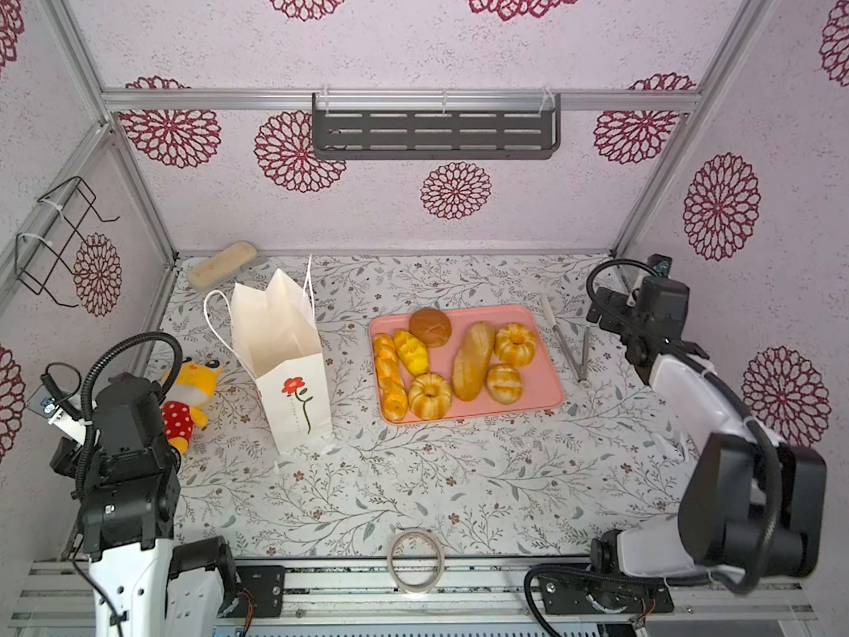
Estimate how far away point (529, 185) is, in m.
1.141
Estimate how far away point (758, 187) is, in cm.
84.7
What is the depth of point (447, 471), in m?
0.887
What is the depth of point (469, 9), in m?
0.837
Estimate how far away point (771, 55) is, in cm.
81.4
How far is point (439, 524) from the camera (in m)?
0.825
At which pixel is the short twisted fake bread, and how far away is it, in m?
(413, 352), 1.006 m
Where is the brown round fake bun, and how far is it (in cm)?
(428, 324), 104.5 cm
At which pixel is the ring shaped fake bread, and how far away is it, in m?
(515, 344), 1.016 m
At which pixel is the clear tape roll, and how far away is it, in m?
(439, 548), 0.778 m
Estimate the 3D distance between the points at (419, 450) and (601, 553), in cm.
33.8
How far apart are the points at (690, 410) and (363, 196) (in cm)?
81.4
